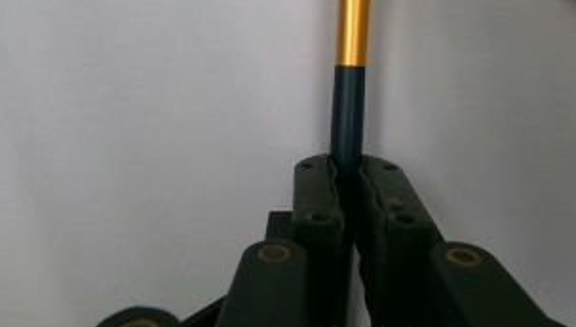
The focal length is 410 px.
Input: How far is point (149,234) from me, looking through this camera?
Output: 12.2 centimetres
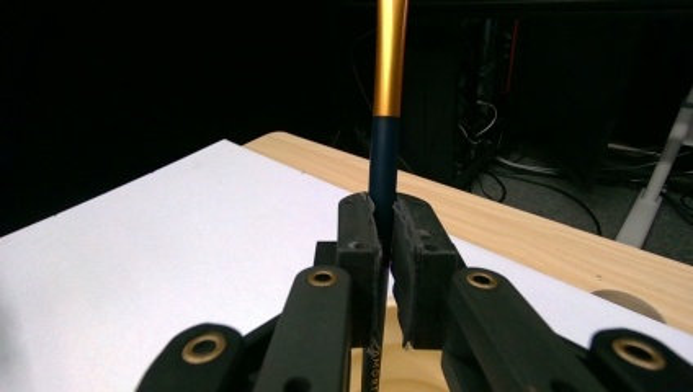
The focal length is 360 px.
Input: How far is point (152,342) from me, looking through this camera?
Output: 27.2 centimetres
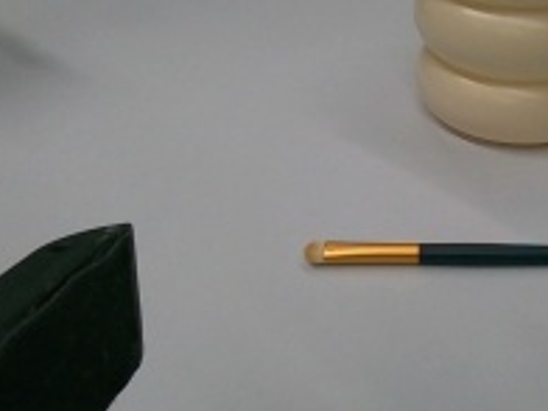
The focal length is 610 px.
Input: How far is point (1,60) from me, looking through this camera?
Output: 44.1 centimetres
